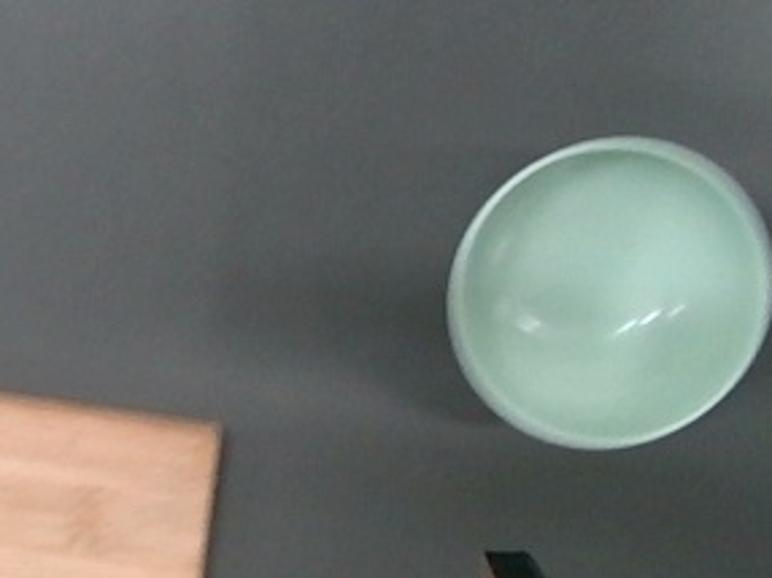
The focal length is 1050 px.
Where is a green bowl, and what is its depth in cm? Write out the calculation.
Position in the image: (611, 284)
Opposite edges: (611, 139), (611, 447)
Size in pixels = 447 - 139 = 308 px
Physical size ≈ 13.5 cm
Distance = focal length × physical size / size in pixels = 1050 × 13.5 / 308 = 46.0 cm
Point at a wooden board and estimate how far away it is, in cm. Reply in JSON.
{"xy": [31, 533], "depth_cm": 51.5}
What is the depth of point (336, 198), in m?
0.49
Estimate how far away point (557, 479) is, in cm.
51.5
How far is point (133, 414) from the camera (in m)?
0.51
